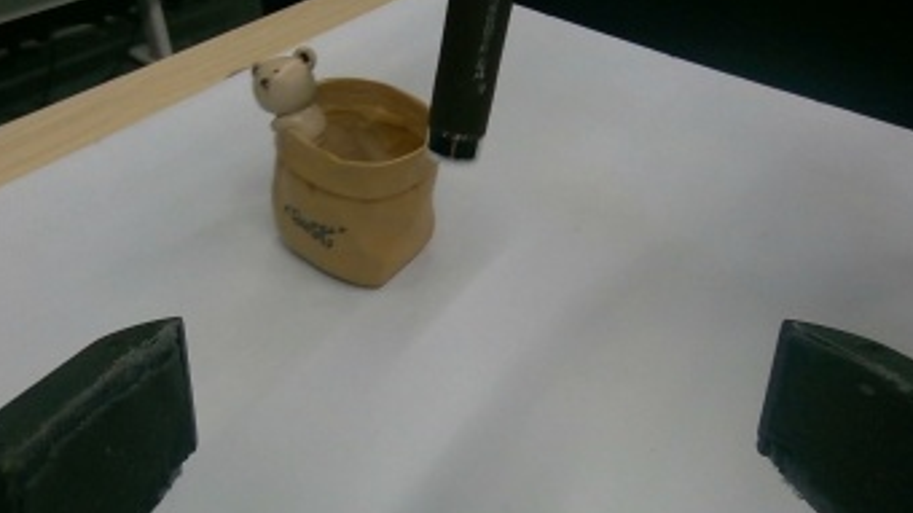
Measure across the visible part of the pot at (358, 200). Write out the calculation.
Real span ≈ 10.5 cm
Edge pixels: (337, 78), (371, 285)
Span in the image = √((371 - 337)² + (285 - 78)²) = 210 px
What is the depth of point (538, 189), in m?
0.37
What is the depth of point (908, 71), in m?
0.48
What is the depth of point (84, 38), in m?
1.83
